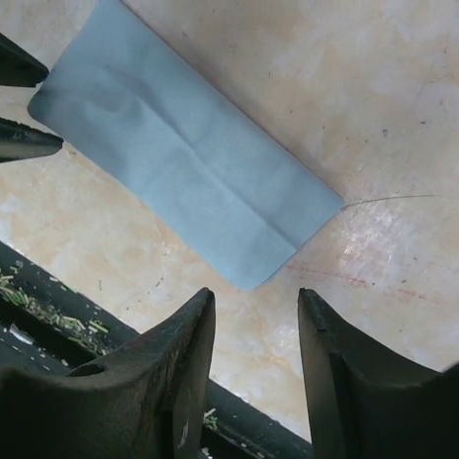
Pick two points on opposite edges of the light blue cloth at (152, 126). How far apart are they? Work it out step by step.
Actual size ≈ 14.1 cm
Edge pixels: (66, 50), (294, 252)
Size in the image = sqrt((294 - 66)^2 + (252 - 50)^2) = 305 px
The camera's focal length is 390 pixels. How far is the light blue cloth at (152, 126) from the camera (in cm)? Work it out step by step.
Distance from the camera = focal length * actual size / size in the image = 390 * 14.1 / 305 = 18.0 cm
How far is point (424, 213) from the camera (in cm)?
18.1
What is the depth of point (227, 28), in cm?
16.8
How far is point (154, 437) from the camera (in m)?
0.064
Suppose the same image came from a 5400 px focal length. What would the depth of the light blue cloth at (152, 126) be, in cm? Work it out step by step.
Distance from the camera = focal length * actual size / size in the image = 5400 * 14.1 / 305 = 249.6 cm
